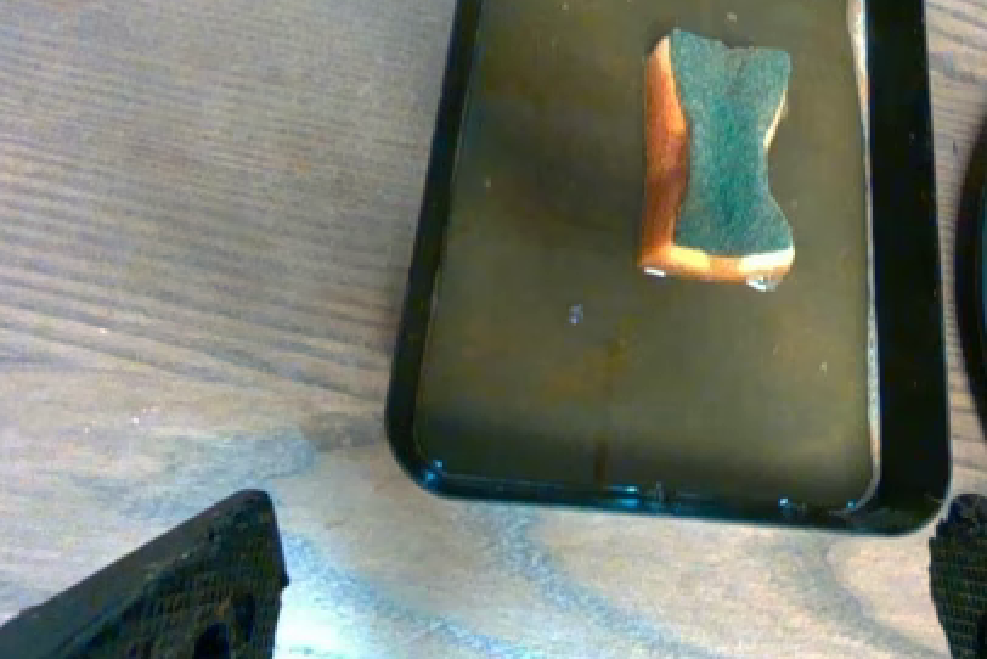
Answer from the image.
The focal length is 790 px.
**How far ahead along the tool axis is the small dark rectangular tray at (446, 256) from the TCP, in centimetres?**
18.5 centimetres.

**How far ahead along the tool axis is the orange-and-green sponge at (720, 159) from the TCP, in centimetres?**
20.4 centimetres.

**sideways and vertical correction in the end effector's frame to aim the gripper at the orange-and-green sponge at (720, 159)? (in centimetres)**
4.1 centimetres right / 2.3 centimetres down.

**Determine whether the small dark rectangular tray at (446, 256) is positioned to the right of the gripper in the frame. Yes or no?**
No.

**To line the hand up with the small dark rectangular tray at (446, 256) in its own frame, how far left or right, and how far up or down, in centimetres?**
5.9 centimetres left / 5.3 centimetres down.

